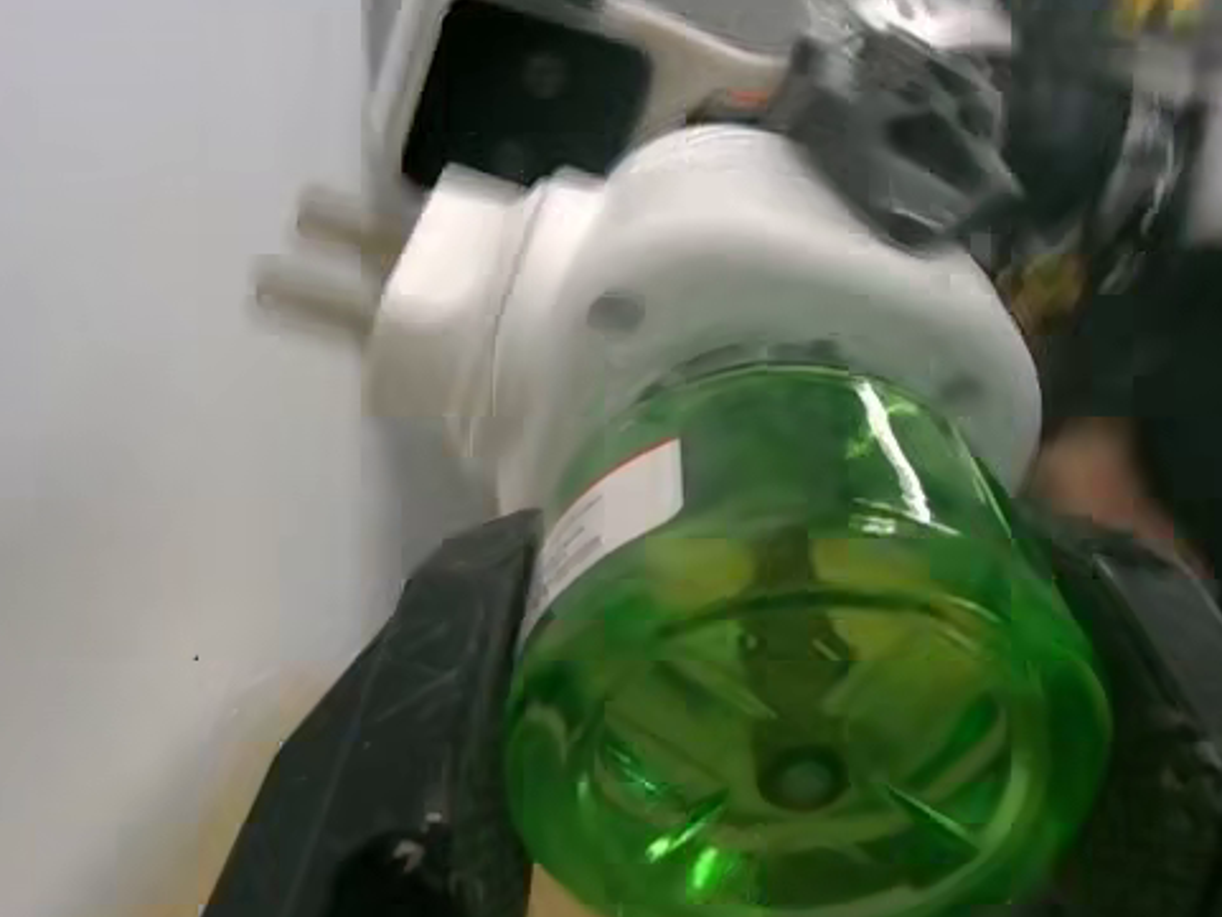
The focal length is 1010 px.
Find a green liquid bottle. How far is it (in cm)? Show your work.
Position in the image: (806, 722)
Endpoints: (529, 614), (1107, 730)
Size in the image = sqrt((1107 - 529)^2 + (730 - 614)^2) = 590 px
Real size ≈ 4.0 cm
Distance from the camera = focal length * real size / size in the image = 1010 * 4.0 / 590 = 6.8 cm
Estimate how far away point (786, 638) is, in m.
0.067
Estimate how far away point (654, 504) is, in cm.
7.1
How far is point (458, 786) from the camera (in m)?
0.060
